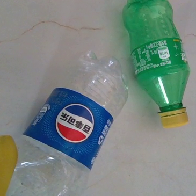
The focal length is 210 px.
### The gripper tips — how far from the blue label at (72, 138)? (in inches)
2.3 inches

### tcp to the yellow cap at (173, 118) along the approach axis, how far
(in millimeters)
109 millimeters

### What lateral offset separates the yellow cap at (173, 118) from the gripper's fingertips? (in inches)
Right by 2.2 inches

